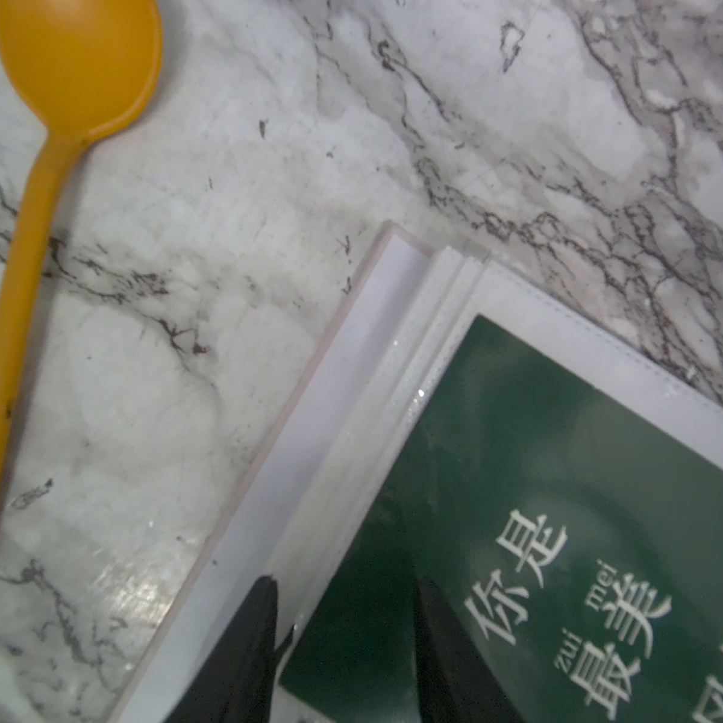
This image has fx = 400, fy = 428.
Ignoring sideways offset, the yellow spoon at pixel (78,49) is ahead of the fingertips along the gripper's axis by 6.3 centimetres.
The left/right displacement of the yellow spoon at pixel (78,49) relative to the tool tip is 6.6 centimetres left.
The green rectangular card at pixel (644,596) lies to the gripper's right.
